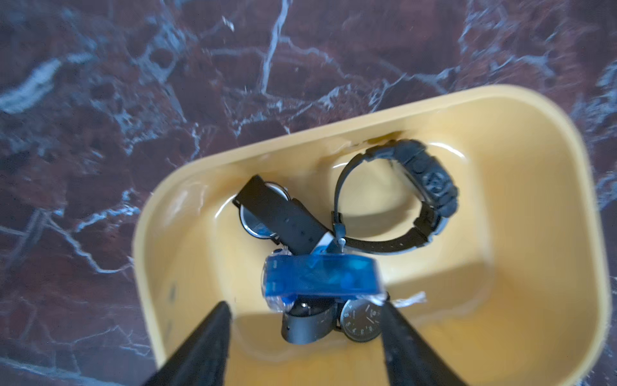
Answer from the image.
Do you agree or disagree: the gripper isn't to the left of the round-dial watch at pixel (361, 314) in the wrist camera image. disagree
If the black round-faced watch at pixel (425, 172) were pushed to the right in the image, would it end up nearer the photo's centre? no
If x were measured leftward from the right edge, which of the black round-faced watch at pixel (425, 172) and the image centre would have the higher x, the object or the centre? the centre
